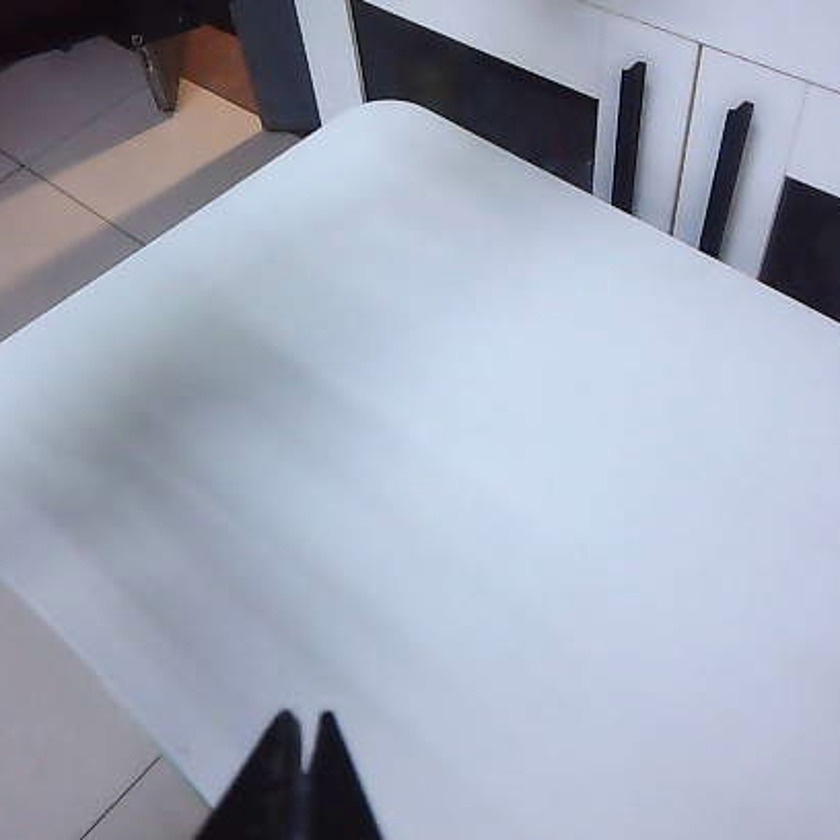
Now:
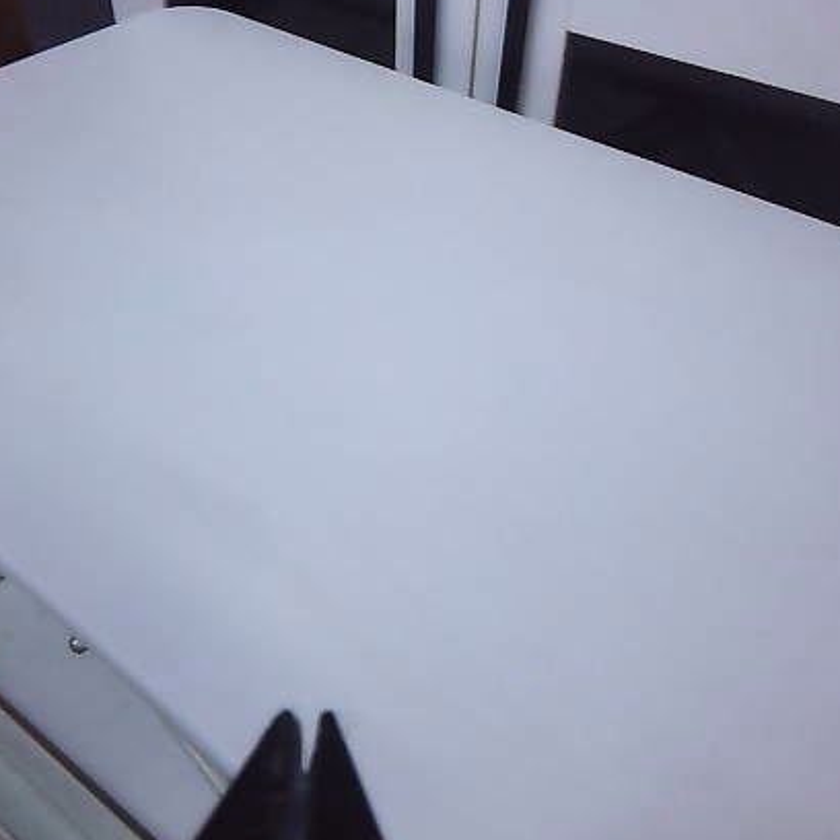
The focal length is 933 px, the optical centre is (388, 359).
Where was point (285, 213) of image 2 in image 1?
[479, 414]
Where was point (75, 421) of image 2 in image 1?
[295, 686]
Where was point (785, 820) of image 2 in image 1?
out of view
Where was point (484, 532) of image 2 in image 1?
out of view
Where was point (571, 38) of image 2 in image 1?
[789, 183]
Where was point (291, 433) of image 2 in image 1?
[484, 719]
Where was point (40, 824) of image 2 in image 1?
out of view
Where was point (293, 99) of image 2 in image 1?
[487, 245]
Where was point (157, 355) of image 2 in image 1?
[363, 607]
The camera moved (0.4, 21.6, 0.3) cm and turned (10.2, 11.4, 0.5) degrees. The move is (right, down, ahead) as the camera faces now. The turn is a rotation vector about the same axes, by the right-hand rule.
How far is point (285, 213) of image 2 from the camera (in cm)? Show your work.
Same point in image 1: (479, 414)
Lens distortion: small
With the camera's turn undone = (479, 414) rotated by (-10.2, -11.4, -0.5) degrees = (293, 585)
Disparity in y = 585 - 213 = 372 px
Pixels from centre = 585 - 359 = 226 px
Depth = (focal length * move down - pixels from centre * move ahead) / disparity = (933 * 21.6 - 226 * 0.3) / 372 = (20152.8 - 67.8) / 372 = 20085 / 372 = 54.0 cm
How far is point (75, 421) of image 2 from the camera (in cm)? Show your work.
Same point in image 1: (295, 686)
Lens distortion: small
With the camera's turn undone = (295, 686) rotated by (-10.2, -11.4, -0.5) degrees = (88, 909)
Disparity in y = 909 - 421 = 488 px
Pixels from centre = 909 - 359 = 550 px
Depth = (focal length * move down - pixels from centre * move ahead) / disparity = (933 * 21.6 - 550 * 0.3) / 488 = (20152.8 - 165) / 488 = 19987.8 / 488 = 41.0 cm
